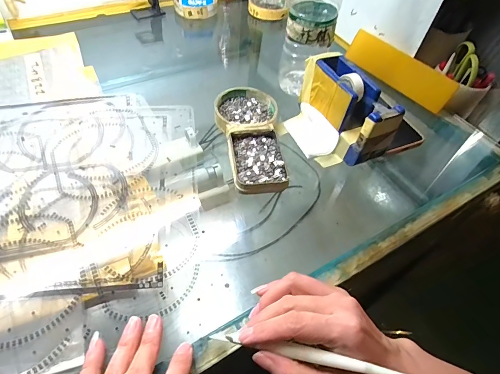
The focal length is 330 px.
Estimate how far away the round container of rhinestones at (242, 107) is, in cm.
43.4
